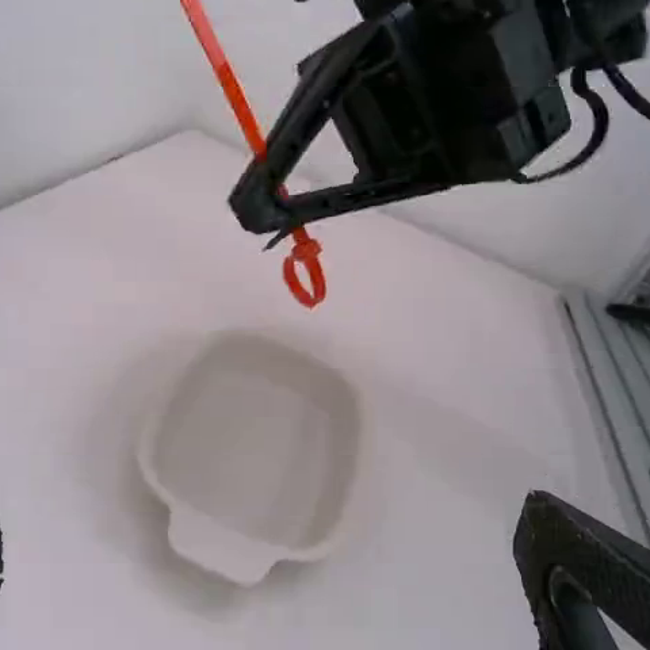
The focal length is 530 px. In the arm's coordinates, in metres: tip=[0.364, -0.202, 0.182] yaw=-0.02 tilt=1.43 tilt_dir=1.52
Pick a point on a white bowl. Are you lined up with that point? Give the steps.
White bowl: pixel (252, 467)
Where the gripper would land if lowered vertically: below the picture
Gap right in the picture ~ 0.050 m
Gap up in the picture ~ 0.200 m
Picture right, in the arm's axes = (cos(yaw), sin(yaw)) = (cos(-0.02), sin(-0.02)) = (1.000, -0.020)
Picture up, in the arm's axes = (-sin(yaw), cos(yaw)) = (0.020, 1.000)
Move = gap right * picture right + gap up * picture up = 0.050 * (1.000, -0.020) + 0.200 * (0.020, 1.000) = (0.054, 0.199) m
Goal = tip + move = (0.364, -0.202) + (0.054, 0.199) = (0.418, -0.003) m
Length of the move = sqrt(0.054**2 + 0.199**2) = 0.206 m
Lined up (within 0.02 m)? 0.206 >= 0.02, so no
